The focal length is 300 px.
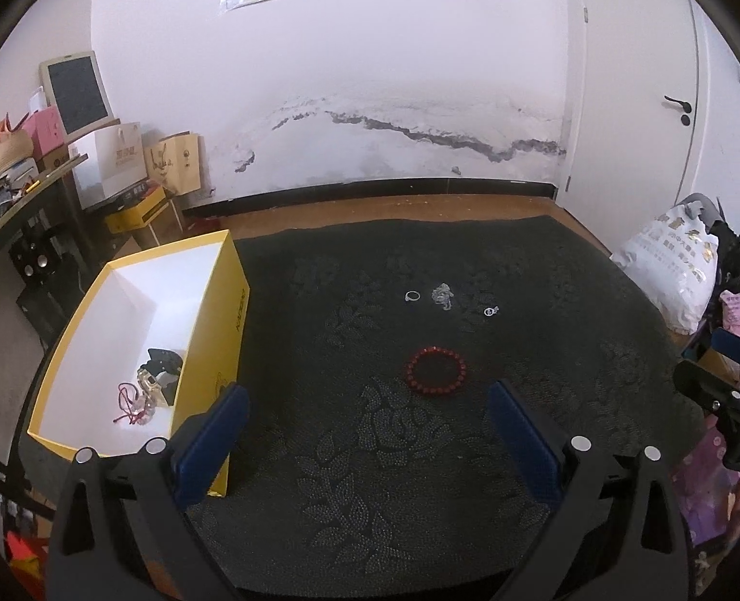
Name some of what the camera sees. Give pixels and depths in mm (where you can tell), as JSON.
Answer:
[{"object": "silver chain", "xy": [442, 296]}, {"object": "red bead bracelet", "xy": [436, 371]}, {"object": "silver ring", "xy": [413, 296]}, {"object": "yellow box", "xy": [228, 320], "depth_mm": 320}, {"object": "red cord", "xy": [129, 417]}]

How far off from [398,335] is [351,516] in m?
0.22

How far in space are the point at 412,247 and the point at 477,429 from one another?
32.2cm

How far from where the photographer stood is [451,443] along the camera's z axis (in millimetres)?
258

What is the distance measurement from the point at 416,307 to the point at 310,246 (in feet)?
0.76

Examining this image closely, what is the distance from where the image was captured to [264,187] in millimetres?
1565

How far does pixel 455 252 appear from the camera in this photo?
484mm

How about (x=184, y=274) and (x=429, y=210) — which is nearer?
(x=184, y=274)

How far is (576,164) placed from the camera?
1373mm

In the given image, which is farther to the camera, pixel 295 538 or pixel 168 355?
pixel 168 355

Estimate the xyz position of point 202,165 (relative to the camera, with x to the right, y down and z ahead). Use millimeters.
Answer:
(-974, -790, 1395)

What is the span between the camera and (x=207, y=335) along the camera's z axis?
0.26 meters

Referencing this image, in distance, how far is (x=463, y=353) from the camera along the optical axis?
0.34m

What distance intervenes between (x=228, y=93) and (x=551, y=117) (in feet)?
6.25

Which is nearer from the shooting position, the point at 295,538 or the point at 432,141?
the point at 295,538

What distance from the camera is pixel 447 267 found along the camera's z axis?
452mm

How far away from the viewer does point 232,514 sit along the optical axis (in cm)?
20.2

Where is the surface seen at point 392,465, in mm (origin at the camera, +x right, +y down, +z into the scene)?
(22, 154, 245)
